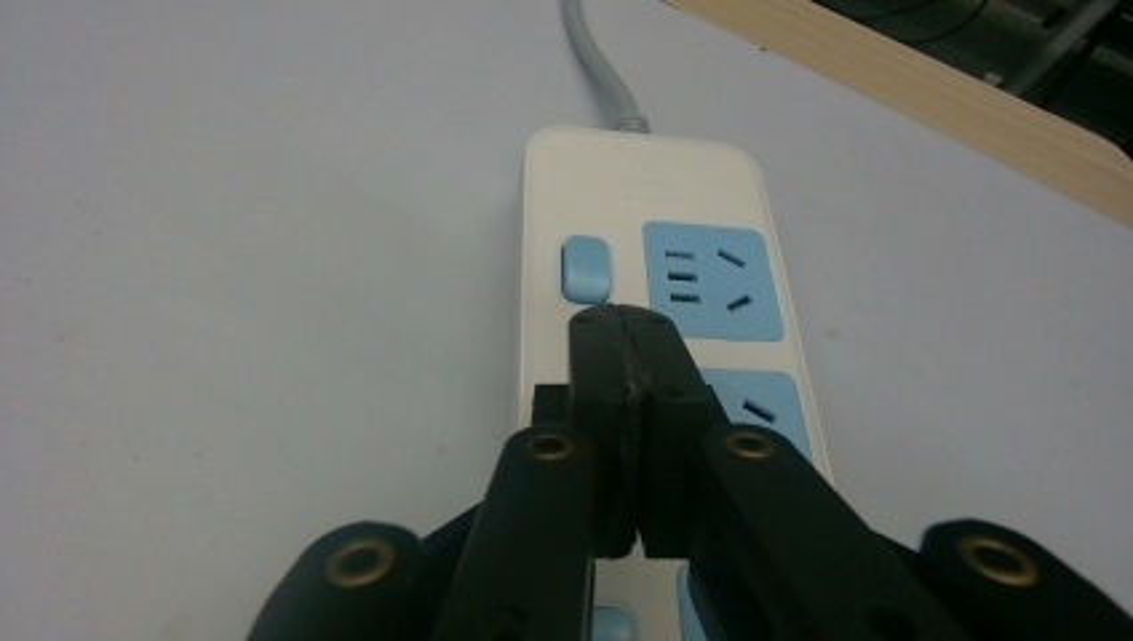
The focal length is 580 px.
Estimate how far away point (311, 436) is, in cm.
14.4
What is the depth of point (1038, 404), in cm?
18.3
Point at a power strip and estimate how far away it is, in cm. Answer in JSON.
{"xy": [648, 215], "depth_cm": 15.7}
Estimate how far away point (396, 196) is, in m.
0.18
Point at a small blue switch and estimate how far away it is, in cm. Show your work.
Pixel: (583, 247)
Edges: (562, 269), (610, 269)
Apparent span = 610 − 562 = 48 px
Real span ≈ 1.2 cm
Distance from the camera = focal length × real span ÷ apparent span = 580 × 1.2 ÷ 48 = 14.5 cm
